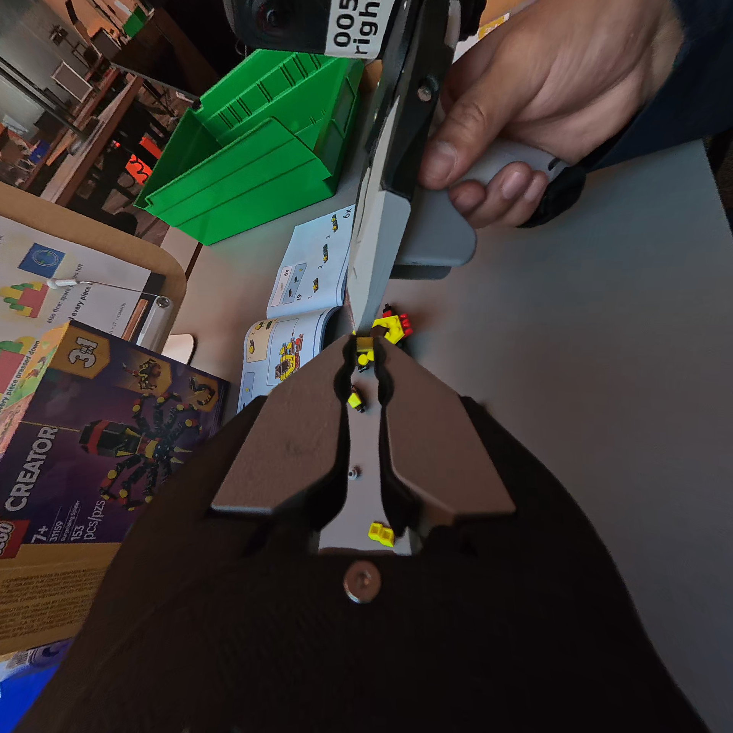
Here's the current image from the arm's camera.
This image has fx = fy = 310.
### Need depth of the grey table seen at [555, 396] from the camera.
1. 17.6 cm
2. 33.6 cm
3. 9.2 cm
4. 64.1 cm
1

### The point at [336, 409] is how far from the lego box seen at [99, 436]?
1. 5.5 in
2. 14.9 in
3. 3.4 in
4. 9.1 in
4

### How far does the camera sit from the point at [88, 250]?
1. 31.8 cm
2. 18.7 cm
1

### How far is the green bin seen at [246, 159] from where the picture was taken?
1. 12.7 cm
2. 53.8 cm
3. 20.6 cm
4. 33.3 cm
4

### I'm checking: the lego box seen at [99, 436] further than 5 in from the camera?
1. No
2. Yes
2

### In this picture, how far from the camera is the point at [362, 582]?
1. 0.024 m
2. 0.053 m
2

